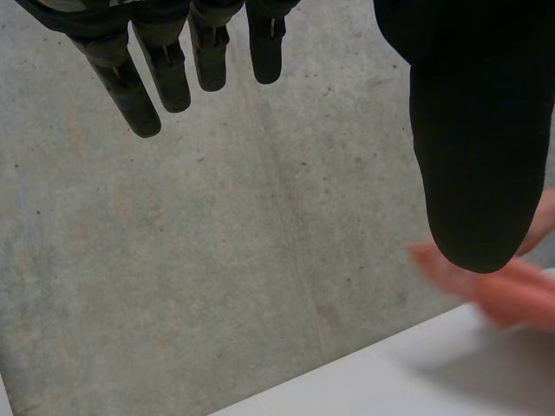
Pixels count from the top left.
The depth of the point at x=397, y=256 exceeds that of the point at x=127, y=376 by 14.3 centimeters.
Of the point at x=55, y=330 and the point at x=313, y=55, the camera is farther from the point at x=313, y=55.
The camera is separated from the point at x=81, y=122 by 64.4 centimeters.
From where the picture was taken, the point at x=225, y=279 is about 68.9 centimeters away.
